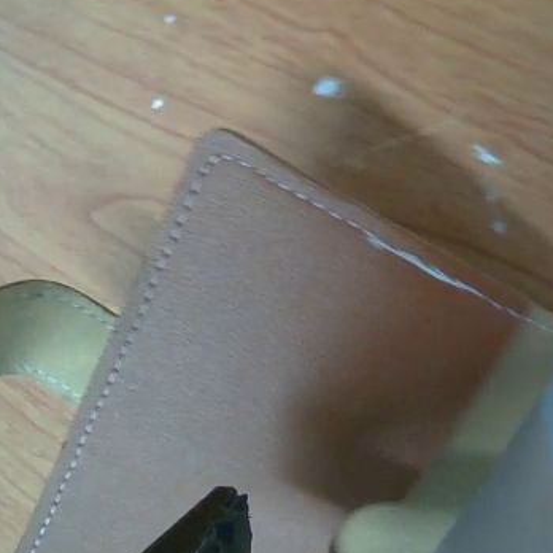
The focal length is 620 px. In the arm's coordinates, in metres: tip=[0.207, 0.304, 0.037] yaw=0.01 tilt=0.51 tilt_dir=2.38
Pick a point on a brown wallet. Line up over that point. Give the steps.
Brown wallet: pixel (299, 353)
Going straight down, the gripper lands at: (399, 473)
Offset right in the picture ≈ -0.019 m
Offset up in the picture ≈ 0.021 m
Picture right, in the arm's axes = (cos(yaw), sin(yaw)) = (cos(0.01), sin(0.01)) = (1.000, 0.010)
Picture up, in the arm's axes = (-sin(yaw), cos(yaw)) = (-0.010, 1.000)
Move = offset right * picture right + offset up * picture up = -0.019 * (1.000, 0.010) + 0.021 * (-0.010, 1.000) = (-0.019, 0.021) m
New position = tip + move = (0.207, 0.304) + (-0.019, 0.021) = (0.188, 0.325) m
Distance to move = sqrt((-0.019)^2 + 0.021^2) = 0.028 m
Lined up before the move (within 0.02 m)? 0.028 >= 0.02, so no
